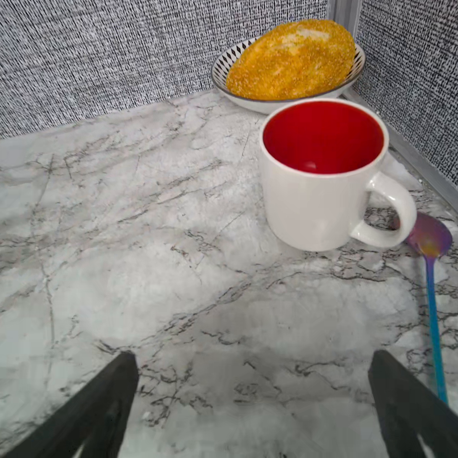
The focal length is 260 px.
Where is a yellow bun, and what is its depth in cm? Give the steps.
Pixel: (291, 60)
Opposite edges: (228, 72), (356, 49)
Apparent span = √((356 - 228)² + (72 - 49)²) = 130 px
Real span ≈ 16.1 cm
Distance = focal length · real span / apparent span = 260 · 16.1 / 130 = 32.2 cm
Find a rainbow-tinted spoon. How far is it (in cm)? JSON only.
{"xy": [429, 253], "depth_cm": 18.2}
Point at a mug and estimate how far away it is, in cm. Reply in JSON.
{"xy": [316, 178], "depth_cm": 15.1}
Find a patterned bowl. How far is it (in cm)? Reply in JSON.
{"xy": [220, 65], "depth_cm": 38.6}
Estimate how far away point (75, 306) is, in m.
0.209
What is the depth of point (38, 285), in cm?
22.6
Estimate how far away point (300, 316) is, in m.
0.182
